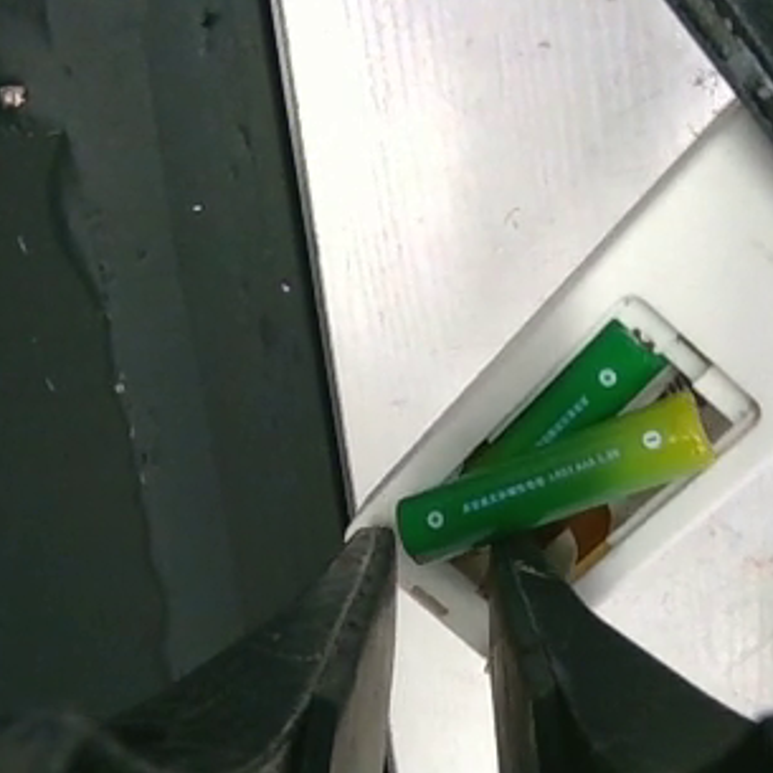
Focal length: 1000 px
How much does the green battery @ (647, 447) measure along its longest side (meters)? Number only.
0.04
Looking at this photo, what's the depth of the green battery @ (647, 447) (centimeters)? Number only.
13
